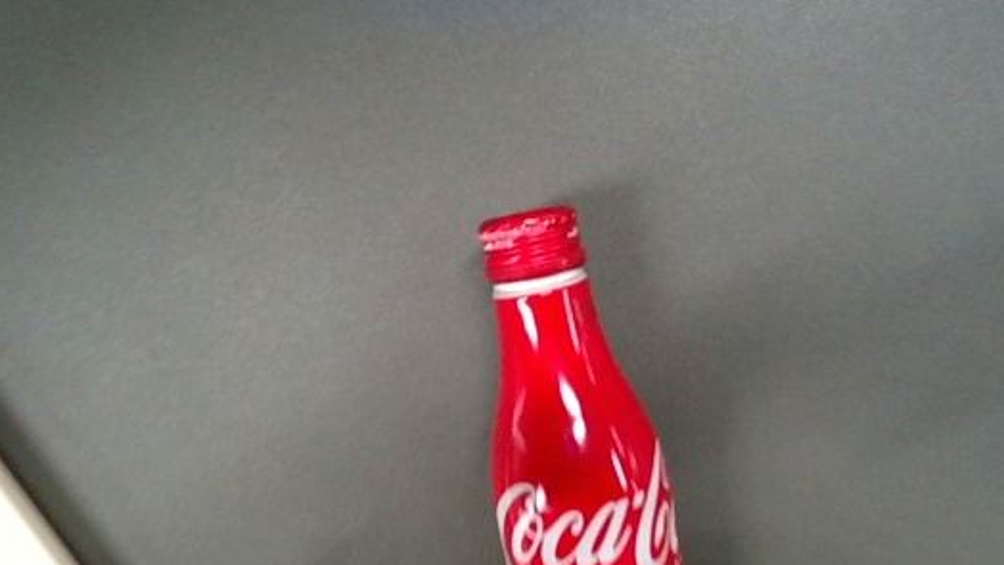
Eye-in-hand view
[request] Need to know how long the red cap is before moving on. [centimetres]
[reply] 2.5
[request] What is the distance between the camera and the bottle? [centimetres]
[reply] 19.1
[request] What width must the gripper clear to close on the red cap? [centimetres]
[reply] 1.7
